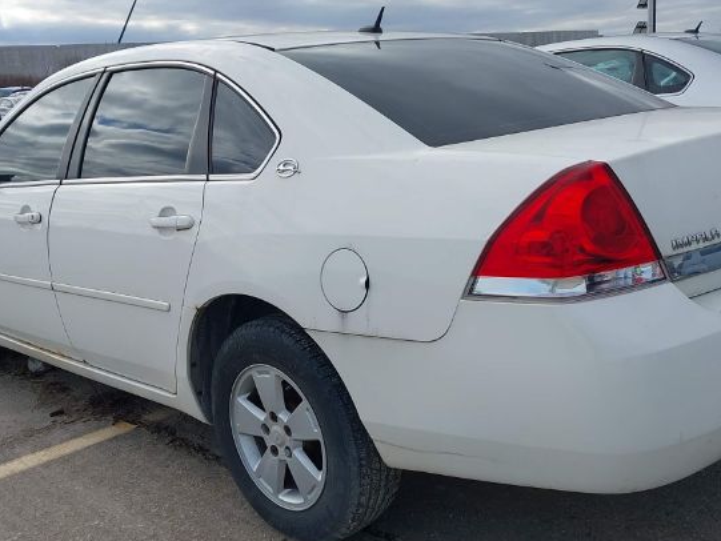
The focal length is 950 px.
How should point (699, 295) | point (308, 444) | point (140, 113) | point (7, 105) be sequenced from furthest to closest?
point (7, 105) > point (140, 113) > point (308, 444) > point (699, 295)

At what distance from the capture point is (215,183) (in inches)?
122

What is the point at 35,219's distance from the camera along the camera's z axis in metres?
3.95

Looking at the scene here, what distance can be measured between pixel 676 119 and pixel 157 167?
178 centimetres

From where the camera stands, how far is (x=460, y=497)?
3.29 metres

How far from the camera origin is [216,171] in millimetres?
3147

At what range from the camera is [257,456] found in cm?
310

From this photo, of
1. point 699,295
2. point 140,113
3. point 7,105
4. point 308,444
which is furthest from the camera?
point 7,105

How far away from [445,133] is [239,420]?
1.14 metres

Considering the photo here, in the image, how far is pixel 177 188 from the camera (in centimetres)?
325

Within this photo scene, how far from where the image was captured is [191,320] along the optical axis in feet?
10.4

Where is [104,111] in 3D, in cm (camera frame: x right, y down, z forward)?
(-101, -63, 381)

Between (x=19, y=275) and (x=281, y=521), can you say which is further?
(x=19, y=275)

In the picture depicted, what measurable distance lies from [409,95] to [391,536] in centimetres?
141

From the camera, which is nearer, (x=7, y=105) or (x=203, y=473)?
(x=203, y=473)

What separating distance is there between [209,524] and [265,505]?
0.91 feet

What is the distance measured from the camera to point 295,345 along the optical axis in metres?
2.77

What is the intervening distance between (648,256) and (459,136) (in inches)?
28.6

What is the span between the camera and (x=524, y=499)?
3.24 m

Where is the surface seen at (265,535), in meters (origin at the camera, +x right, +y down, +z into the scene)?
(-0.31, 0.88, 3.13)

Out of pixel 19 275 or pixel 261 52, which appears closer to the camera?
pixel 261 52

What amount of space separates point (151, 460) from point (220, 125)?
146 centimetres

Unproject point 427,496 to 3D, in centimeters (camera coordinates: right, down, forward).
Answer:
(23, 79, 331)
